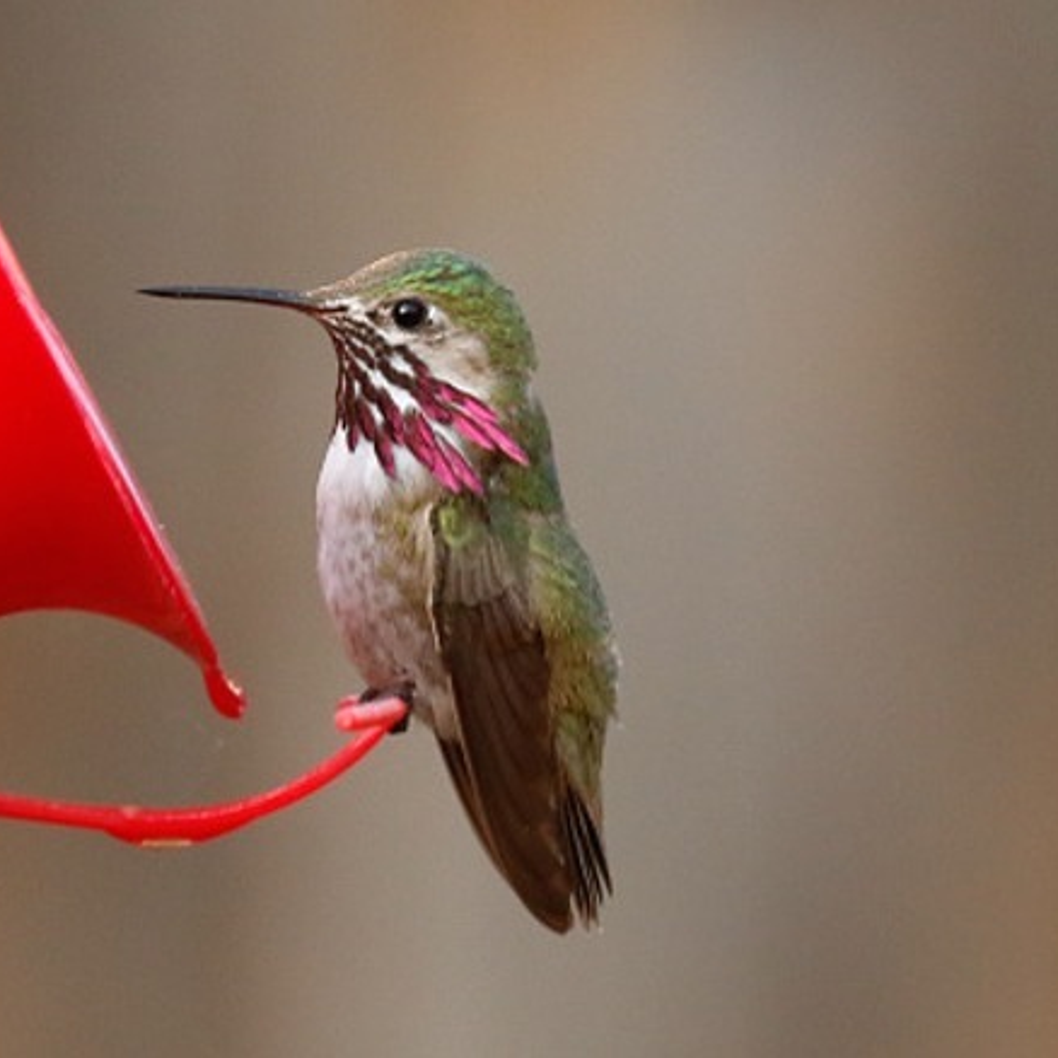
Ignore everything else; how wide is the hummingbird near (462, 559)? Approximately 0.023m.
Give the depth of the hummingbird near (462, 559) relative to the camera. Approximately 0.303m.
